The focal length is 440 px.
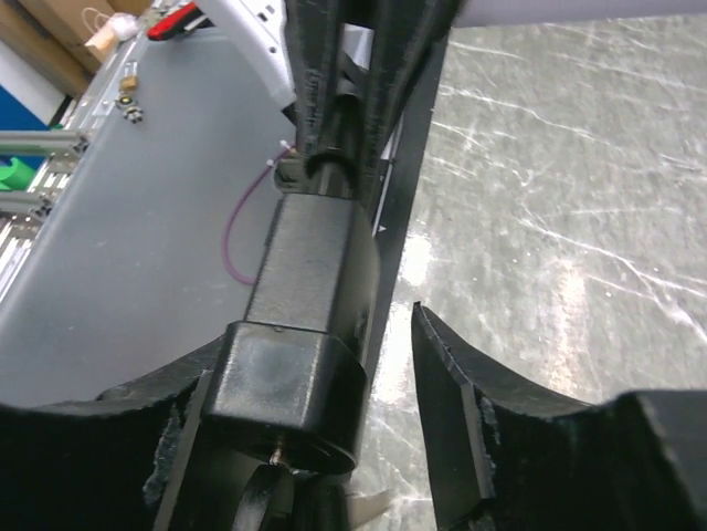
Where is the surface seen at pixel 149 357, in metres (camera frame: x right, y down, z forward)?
(-0.242, 0.108, 0.493)

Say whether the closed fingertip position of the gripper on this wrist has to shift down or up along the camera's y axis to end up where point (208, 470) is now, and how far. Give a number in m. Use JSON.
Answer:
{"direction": "down", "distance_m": 0.019}

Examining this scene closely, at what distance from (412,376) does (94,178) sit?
1.858ft

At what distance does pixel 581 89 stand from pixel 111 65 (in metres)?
0.785

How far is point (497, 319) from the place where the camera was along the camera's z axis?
0.421 metres

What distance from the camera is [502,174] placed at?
1.606 feet

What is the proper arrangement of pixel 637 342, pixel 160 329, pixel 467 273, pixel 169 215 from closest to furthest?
pixel 637 342
pixel 467 273
pixel 160 329
pixel 169 215

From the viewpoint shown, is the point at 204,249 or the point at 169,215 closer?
the point at 204,249

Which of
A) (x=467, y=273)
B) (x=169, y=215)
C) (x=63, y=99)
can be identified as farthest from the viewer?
(x=63, y=99)

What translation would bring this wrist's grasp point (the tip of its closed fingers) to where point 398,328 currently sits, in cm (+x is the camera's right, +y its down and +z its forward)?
(4.3, 4.7, 29.3)

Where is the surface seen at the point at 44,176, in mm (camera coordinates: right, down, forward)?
(-508, -139, 689)

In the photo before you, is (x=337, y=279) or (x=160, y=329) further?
(x=160, y=329)

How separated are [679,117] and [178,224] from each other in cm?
60.5

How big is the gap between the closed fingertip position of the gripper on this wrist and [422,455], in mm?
287

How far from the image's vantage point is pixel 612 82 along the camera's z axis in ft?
1.662

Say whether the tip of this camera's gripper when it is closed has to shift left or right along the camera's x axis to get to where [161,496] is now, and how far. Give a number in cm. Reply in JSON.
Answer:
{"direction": "left", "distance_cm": 2.5}

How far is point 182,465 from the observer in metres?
0.067

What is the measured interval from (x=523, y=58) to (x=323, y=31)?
1.772 feet

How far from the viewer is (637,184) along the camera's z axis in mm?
444

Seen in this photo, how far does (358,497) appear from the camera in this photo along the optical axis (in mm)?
375

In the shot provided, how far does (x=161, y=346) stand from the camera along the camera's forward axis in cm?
49.5

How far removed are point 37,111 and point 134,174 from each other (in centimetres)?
194.0

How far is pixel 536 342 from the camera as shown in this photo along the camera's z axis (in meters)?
0.403

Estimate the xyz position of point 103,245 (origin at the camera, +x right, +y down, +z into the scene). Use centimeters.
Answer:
(-35.3, -2.5, 58.9)

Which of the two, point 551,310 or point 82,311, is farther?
point 82,311

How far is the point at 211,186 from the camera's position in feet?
1.922

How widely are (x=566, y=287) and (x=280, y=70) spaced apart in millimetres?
335
